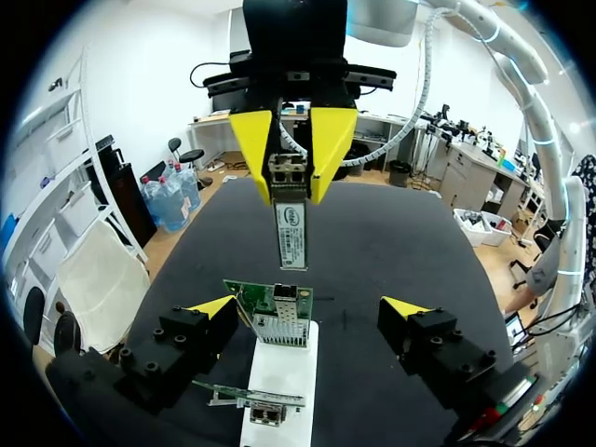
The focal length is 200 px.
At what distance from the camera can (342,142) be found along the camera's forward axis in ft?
0.329

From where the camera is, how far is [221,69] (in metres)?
2.062

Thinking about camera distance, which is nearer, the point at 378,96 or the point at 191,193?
the point at 191,193

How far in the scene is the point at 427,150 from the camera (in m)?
1.907

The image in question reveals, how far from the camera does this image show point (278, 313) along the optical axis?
0.459 feet

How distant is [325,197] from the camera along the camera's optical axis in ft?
1.616

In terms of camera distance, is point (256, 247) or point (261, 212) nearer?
point (256, 247)

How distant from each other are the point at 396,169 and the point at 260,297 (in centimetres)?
236.0

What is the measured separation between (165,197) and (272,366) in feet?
5.393

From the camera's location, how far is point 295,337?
0.616 ft

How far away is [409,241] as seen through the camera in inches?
14.82

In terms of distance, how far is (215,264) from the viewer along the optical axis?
0.326m

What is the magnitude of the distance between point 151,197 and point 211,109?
1.933m

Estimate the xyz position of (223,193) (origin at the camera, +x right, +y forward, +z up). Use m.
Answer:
(-0.238, 0.513, 0.098)

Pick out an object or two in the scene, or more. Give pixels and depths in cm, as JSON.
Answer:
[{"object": "network port", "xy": [286, 304], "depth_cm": 12.9}, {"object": "black desk", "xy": [400, 234], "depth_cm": 39.4}, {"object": "optical module", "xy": [291, 234], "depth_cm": 11.4}, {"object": "white holder", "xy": [280, 368], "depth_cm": 19.4}, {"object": "green circuit card", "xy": [265, 302], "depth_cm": 14.7}]

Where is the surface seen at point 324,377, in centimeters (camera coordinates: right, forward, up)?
(2.2, 19.1, -18.6)

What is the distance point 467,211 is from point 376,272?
184.5 centimetres

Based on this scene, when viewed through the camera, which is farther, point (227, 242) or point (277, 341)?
point (227, 242)
